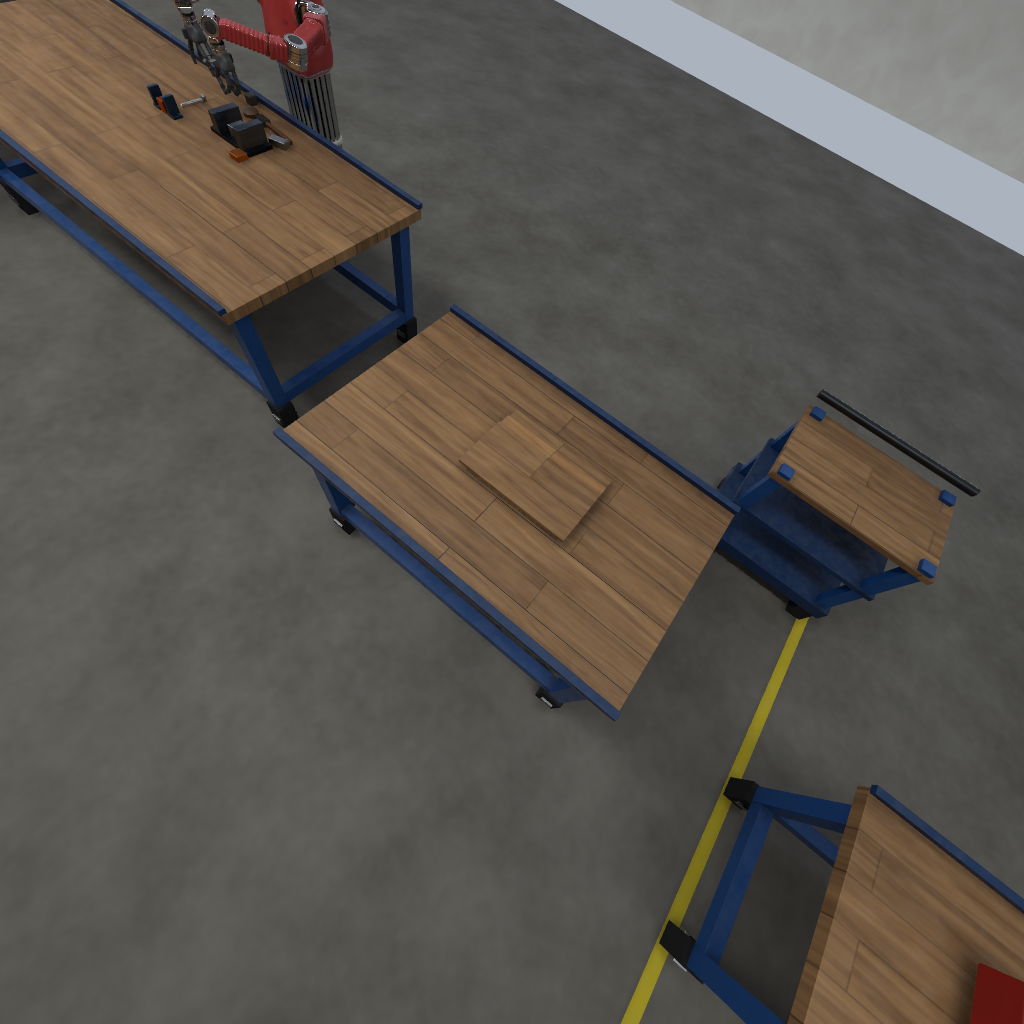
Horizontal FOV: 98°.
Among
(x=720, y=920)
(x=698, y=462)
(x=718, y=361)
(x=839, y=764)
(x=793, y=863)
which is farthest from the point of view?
(x=718, y=361)

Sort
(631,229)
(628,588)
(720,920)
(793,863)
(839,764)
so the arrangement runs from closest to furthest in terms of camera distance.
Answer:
(628,588), (720,920), (793,863), (839,764), (631,229)

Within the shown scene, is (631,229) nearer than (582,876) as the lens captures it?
No

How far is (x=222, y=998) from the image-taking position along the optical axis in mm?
1532

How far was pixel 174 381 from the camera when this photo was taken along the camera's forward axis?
8.311 feet

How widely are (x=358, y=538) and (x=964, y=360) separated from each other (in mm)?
5217

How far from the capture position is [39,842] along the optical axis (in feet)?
5.338

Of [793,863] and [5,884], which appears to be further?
[793,863]

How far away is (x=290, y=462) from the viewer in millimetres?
2432

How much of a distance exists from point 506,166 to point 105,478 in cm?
401.2

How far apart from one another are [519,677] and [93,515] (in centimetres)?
222.6

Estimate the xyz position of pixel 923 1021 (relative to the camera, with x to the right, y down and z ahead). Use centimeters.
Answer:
(110.9, 137.3, 118.5)

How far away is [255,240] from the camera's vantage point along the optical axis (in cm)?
193.5

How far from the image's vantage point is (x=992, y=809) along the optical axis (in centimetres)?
222.9

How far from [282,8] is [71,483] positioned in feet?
8.525

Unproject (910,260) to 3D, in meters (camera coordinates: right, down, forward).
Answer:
(4.019, -2.536, 4.434)

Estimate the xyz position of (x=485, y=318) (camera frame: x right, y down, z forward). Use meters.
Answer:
(-0.189, -1.383, 3.143)

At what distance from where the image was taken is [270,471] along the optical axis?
2391 mm

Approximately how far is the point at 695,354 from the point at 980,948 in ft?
10.518

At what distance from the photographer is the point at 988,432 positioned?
348.3 centimetres

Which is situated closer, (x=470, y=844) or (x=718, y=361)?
(x=470, y=844)

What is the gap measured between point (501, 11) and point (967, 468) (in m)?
7.190

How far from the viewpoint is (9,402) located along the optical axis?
232.5 cm
